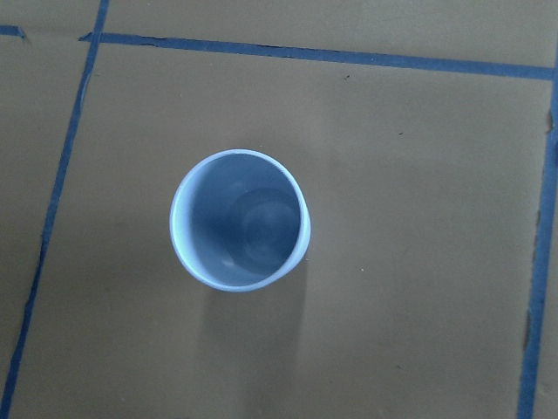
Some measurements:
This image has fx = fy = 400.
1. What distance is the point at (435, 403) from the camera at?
Approximately 287 mm.
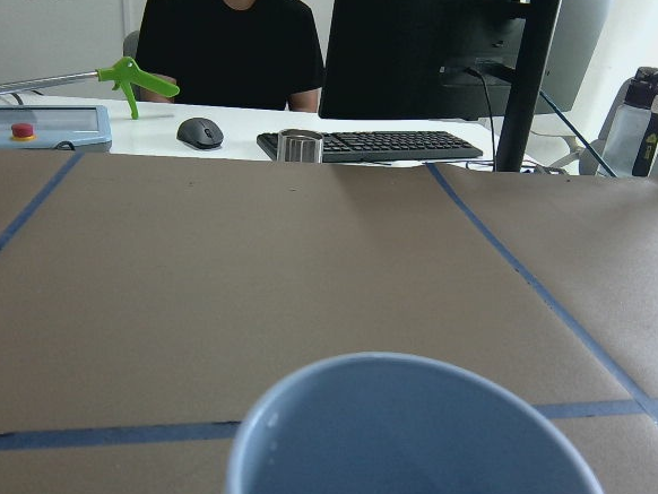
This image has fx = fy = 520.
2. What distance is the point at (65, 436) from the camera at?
Approximately 239 mm.
